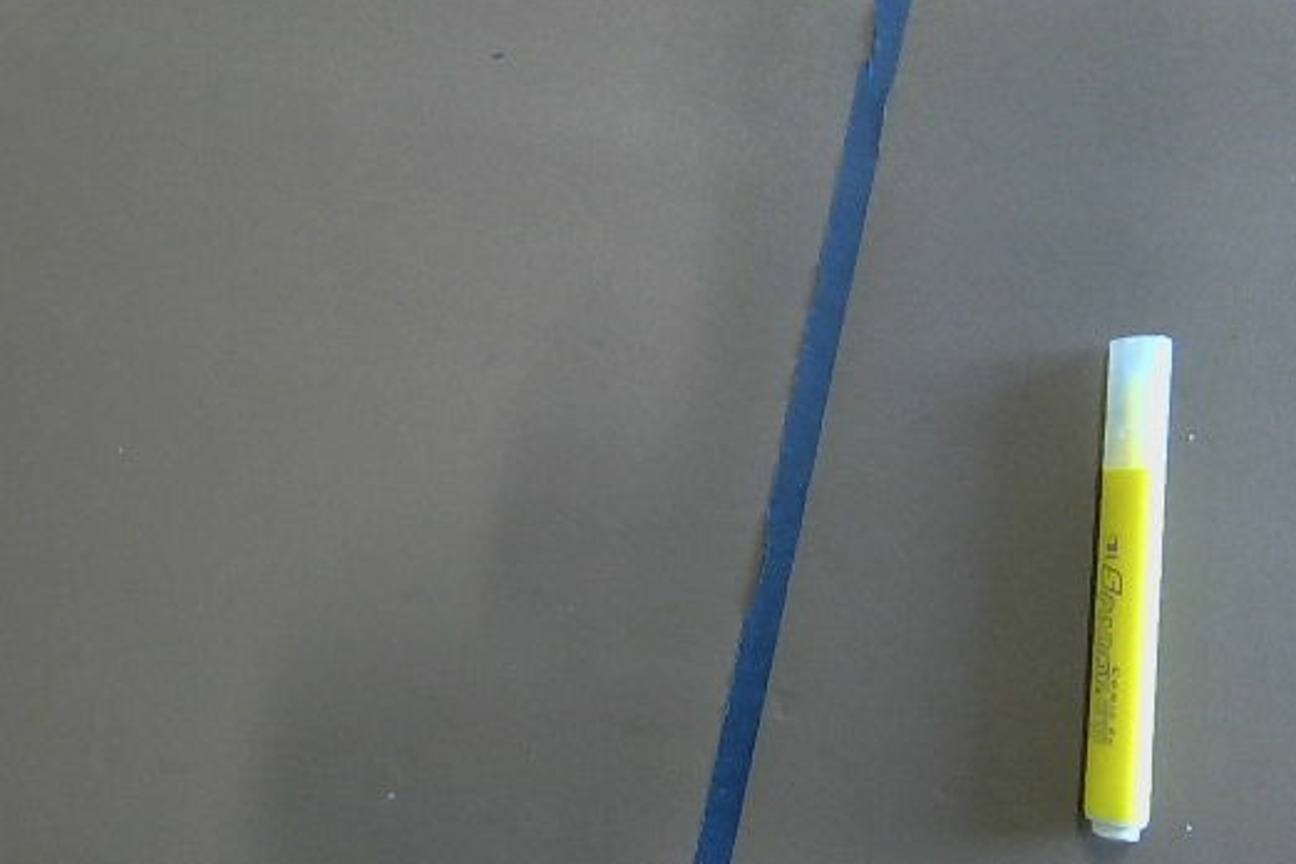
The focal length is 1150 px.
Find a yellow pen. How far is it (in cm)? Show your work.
Pixel: (1125, 636)
Opposite edges: (1115, 840), (1138, 339)
Span in pixels = √((1138 - 1115)² + (840 - 339)²) = 502 px
Actual span ≈ 13.3 cm
Distance from the camera = focal length × actual span / span in pixels = 1150 × 13.3 / 502 = 30.5 cm
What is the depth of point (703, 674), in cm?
32.7
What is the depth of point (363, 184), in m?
0.346
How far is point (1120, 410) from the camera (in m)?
0.309
